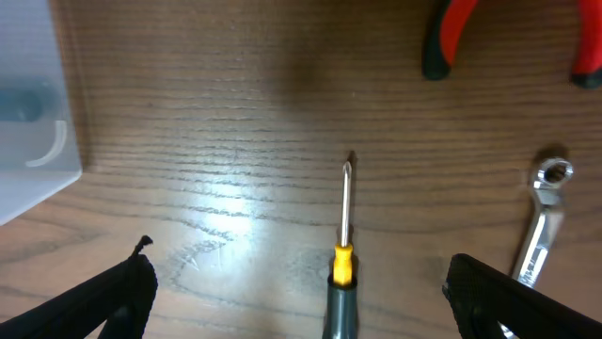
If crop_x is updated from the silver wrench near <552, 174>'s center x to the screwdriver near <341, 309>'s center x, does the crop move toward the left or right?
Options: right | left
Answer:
left
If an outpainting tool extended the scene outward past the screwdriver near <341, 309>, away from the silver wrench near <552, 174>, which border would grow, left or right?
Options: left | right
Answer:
left
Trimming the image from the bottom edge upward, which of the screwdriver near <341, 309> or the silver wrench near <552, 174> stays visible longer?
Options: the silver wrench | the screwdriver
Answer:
the silver wrench
